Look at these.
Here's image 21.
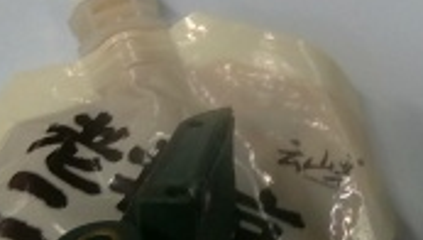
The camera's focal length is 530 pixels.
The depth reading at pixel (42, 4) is 15.4 centimeters.
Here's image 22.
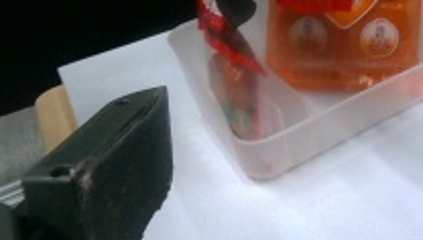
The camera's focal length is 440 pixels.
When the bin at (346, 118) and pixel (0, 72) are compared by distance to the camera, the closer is the bin at (346, 118).
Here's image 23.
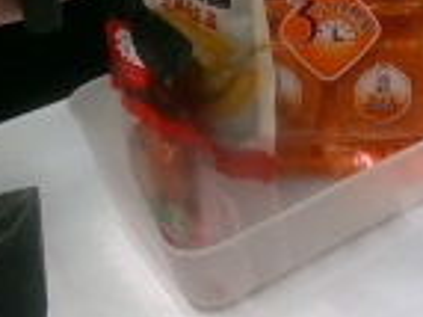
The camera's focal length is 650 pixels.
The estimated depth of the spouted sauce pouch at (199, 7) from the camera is 29.1 centimeters.
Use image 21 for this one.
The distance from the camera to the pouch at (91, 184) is 11.0 centimeters.
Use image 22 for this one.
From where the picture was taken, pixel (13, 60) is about 140.0 centimeters away.
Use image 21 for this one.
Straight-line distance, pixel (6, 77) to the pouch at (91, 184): 4.9 centimeters.
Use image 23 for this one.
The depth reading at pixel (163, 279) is 37.9 centimeters.
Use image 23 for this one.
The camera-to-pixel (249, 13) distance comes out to 27.4 centimeters.
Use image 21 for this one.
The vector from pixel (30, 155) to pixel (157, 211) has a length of 5.5 centimeters.
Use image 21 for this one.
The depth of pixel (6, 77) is 14.3 centimeters.
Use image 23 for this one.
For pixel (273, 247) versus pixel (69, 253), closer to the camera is pixel (273, 247).
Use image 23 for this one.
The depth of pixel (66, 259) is 41.2 centimeters.
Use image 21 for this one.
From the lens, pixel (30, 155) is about 11.7 centimeters away.
